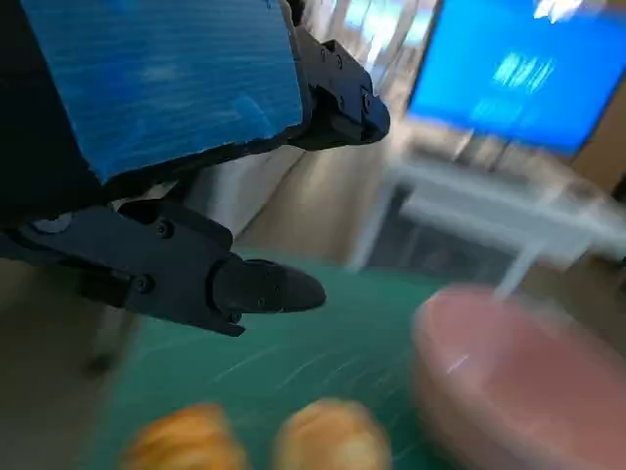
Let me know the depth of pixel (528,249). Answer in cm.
109.8 cm
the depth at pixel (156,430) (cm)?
22.5 cm
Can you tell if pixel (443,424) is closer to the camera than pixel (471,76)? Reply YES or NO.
YES
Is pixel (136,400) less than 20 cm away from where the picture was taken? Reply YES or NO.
NO
